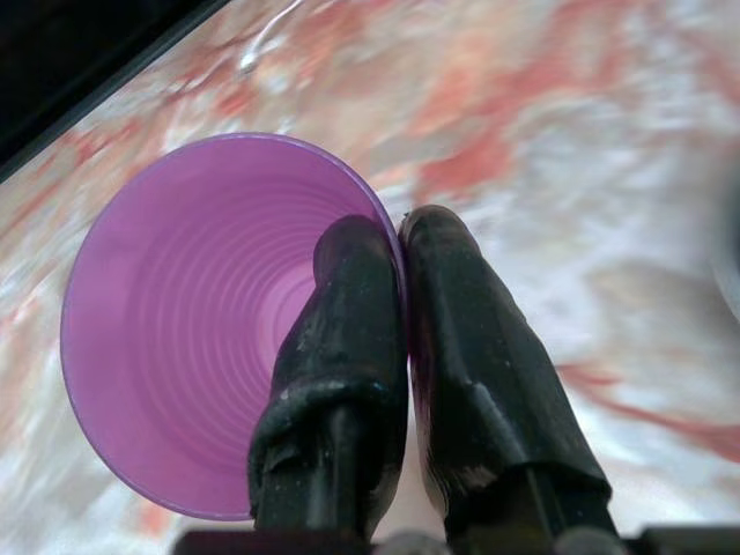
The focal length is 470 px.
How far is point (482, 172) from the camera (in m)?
0.28
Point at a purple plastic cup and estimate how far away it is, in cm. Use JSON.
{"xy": [191, 282], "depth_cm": 13.6}
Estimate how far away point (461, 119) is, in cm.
31.1
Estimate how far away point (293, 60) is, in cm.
45.1
